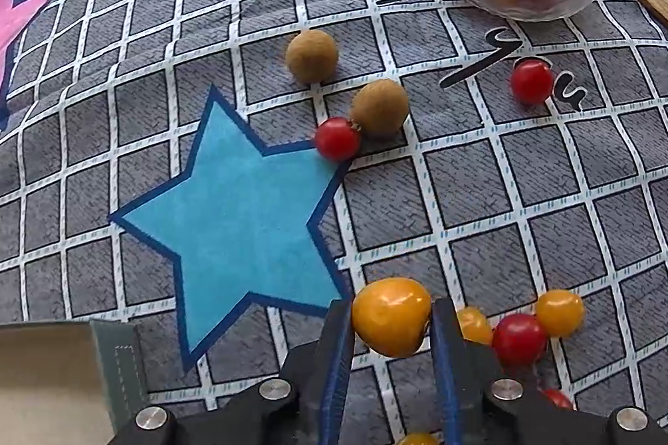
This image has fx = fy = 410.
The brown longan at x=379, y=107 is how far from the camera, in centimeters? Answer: Depth: 18 centimeters.
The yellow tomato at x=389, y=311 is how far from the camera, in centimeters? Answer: Depth: 11 centimeters.
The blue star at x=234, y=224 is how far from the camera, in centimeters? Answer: Depth: 18 centimeters.
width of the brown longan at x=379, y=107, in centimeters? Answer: 3 centimeters or so.
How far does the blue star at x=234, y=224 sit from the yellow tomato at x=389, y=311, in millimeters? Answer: I'd say 101 millimeters.
